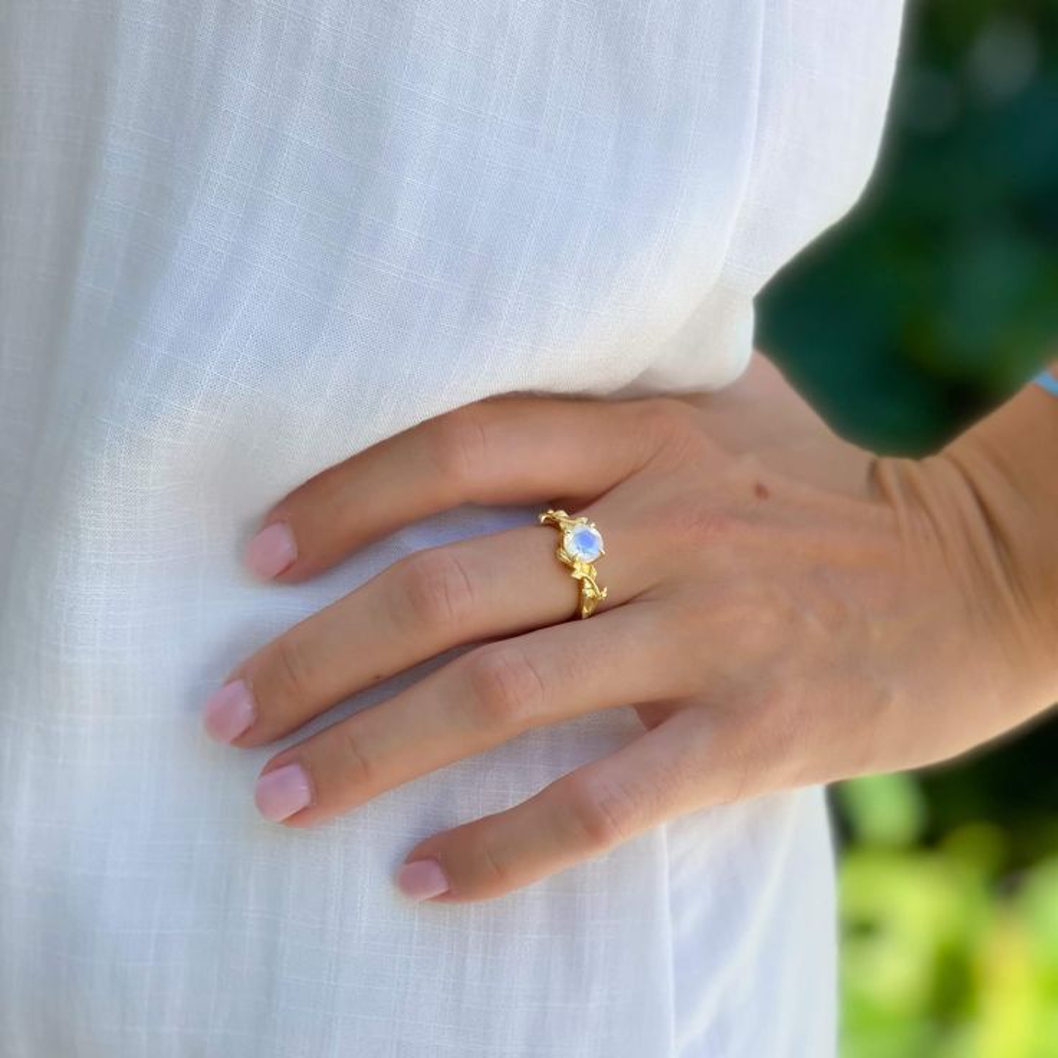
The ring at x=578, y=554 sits 42.9 cm from the camera.
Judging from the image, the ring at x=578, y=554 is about 2.0 cm long.
